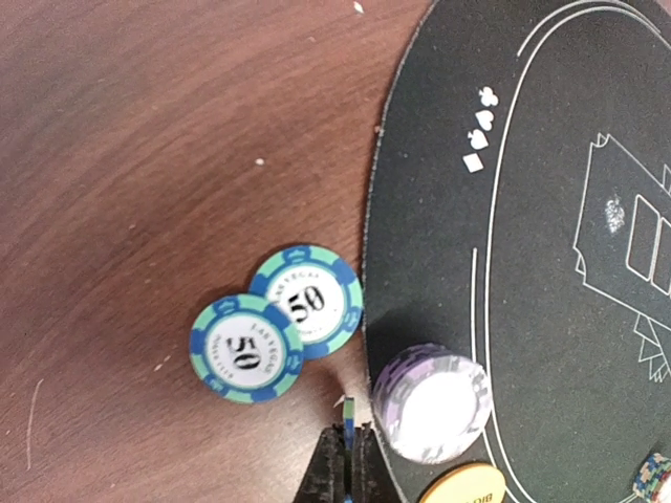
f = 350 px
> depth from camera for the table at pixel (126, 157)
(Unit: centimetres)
10.7 cm.
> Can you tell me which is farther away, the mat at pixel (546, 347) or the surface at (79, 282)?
The mat at pixel (546, 347).
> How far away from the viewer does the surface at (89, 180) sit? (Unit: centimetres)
10.4 cm.
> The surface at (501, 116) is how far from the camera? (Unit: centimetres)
13.4 cm.
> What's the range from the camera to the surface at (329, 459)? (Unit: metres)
0.073 m.
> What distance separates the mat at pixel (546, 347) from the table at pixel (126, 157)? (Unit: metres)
0.195 m.
